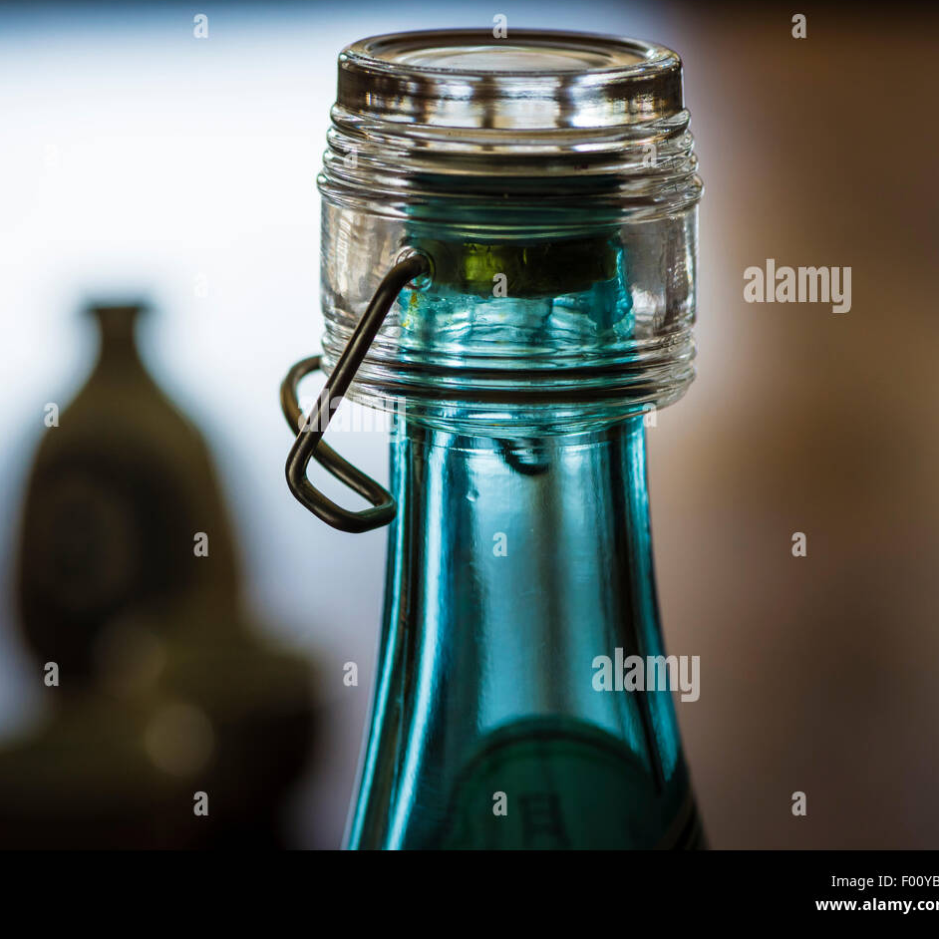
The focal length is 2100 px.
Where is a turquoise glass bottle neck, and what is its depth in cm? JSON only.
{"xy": [519, 650], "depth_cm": 27.5}
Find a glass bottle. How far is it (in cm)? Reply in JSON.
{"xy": [512, 426], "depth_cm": 26.6}
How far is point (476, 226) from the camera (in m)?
0.252
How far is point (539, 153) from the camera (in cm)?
25.1
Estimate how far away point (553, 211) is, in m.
0.252
